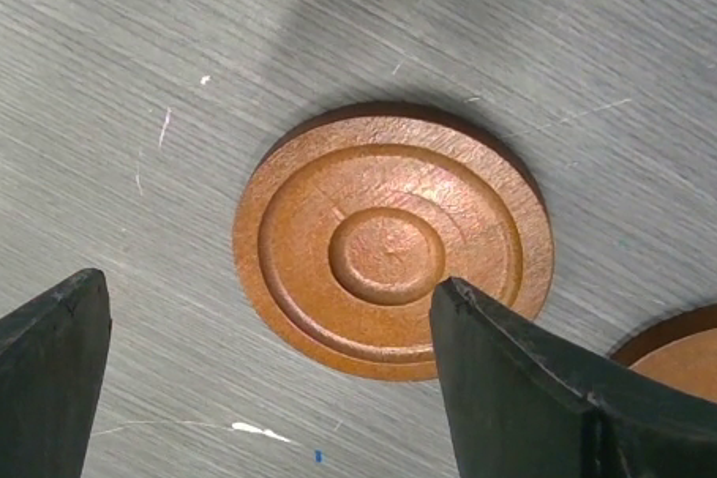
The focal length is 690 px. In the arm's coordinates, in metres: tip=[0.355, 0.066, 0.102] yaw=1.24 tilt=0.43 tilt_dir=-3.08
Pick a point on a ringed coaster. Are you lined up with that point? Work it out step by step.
Ringed coaster: pixel (390, 204)
Where the gripper would land: (315, 148)
Gap right in the image: about 0.025 m
Gap up in the image: about -0.019 m
Image right, in the arm's axes = (cos(yaw), sin(yaw)) = (cos(1.24), sin(1.24)) = (0.325, 0.946)
Image up, in the arm's axes = (-sin(yaw), cos(yaw)) = (-0.946, 0.325)
Move = gap right * image right + gap up * image up = 0.025 * (0.325, 0.946) + (-0.019) * (-0.946, 0.325) = (0.026, 0.017) m
Target = tip + move = (0.355, 0.066) + (0.026, 0.017) = (0.381, 0.083) m
Length of the move = sqrt(0.026^2 + 0.017^2) = 0.031 m
Lined up (within 0.02 m)? 0.031 >= 0.02, so no
